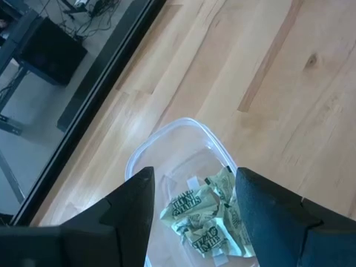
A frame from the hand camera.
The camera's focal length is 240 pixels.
Which is nearer to us in this shot, the point at [348, 213] or the wider bin at [165, 144]? Answer in a sentence. The point at [348, 213] is closer to the camera.
Is the point at [96, 219] further away from the camera than the point at [192, 96]? No
Determine whether the point at [144, 43] or the point at [111, 36] is closer to the camera. Answer in a sentence. It's the point at [144, 43].
100 centimetres — is the point at [47, 26] closer than that to the camera? No
